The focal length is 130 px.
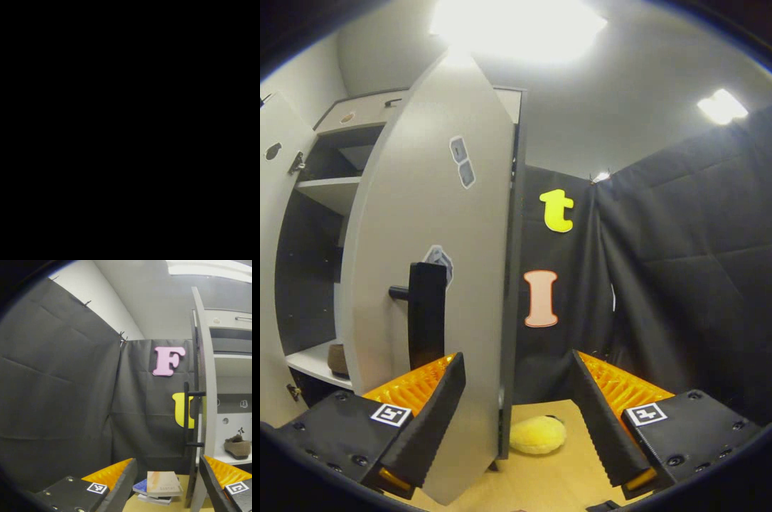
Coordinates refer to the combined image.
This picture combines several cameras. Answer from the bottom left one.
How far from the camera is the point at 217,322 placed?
16.80 inches

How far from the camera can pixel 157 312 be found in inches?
82.60

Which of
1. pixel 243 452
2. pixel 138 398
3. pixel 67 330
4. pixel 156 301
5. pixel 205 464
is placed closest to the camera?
pixel 205 464

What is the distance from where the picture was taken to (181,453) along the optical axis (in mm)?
853

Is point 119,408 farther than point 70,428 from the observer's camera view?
Yes

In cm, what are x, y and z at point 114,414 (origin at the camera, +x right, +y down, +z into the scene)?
(-11.6, 28.8, 116.7)

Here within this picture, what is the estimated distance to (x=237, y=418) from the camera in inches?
18.50

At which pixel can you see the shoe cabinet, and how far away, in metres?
(250,322), 0.328 metres

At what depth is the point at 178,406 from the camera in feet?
3.139

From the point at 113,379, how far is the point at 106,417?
0.423 m

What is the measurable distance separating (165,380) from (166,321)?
1.966 meters

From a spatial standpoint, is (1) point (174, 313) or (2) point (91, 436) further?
(1) point (174, 313)

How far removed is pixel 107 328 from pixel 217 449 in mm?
1499

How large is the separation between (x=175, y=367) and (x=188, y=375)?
15.0 cm

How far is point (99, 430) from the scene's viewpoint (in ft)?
3.501

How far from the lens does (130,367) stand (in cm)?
123.8

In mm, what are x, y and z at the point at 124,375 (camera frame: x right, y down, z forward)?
(-18, -113, 1237)

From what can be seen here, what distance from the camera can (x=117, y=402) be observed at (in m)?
1.183
